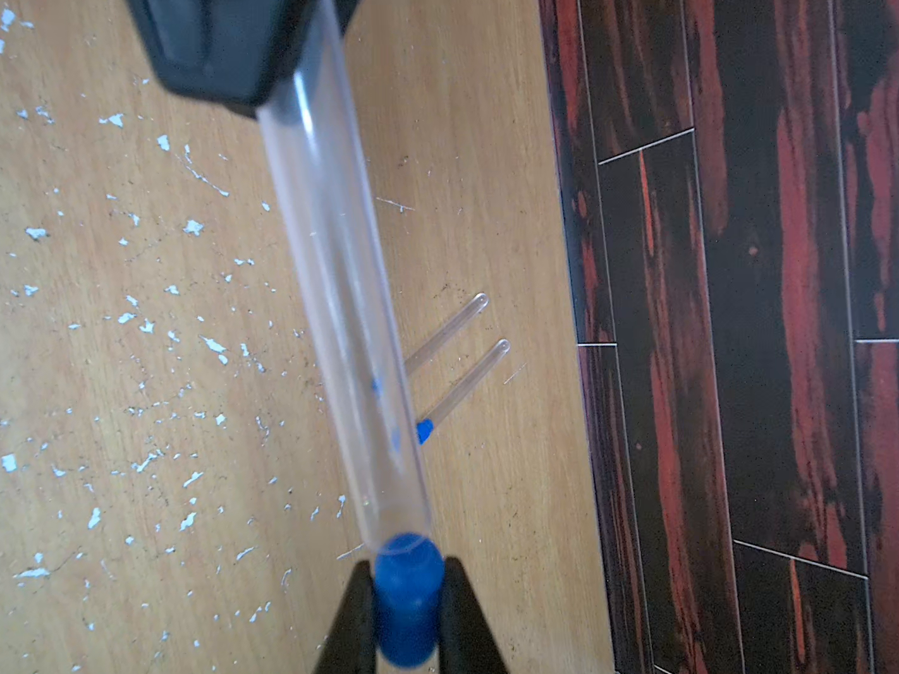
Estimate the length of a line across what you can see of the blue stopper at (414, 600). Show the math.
Actual size ≈ 1.2 cm
Edges: (375, 599), (438, 602)
Size in pixels = sqrt((438 - 375)^2 + (602 - 599)^2) = 63 px
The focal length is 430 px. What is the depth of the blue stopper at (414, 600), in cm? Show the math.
Depth = focal length * actual size / size in pixels = 430 * 1.2 / 63 = 8.2 cm
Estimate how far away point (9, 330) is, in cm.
22.1
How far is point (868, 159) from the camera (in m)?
0.377
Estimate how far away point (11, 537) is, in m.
0.219
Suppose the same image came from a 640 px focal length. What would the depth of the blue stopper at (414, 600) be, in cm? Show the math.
Depth = focal length * actual size / size in pixels = 640 * 1.2 / 63 = 12.2 cm
